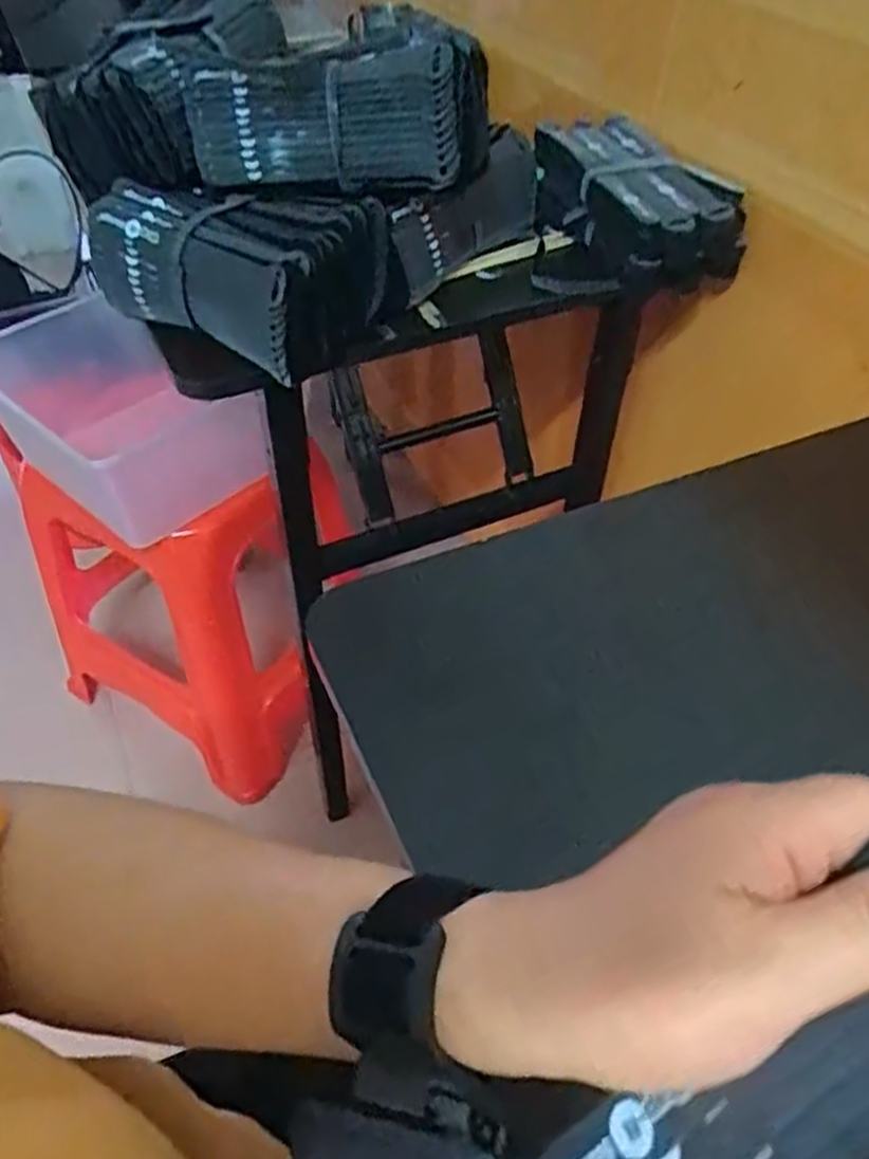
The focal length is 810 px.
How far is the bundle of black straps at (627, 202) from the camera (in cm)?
74.4
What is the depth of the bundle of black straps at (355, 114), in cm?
60.6
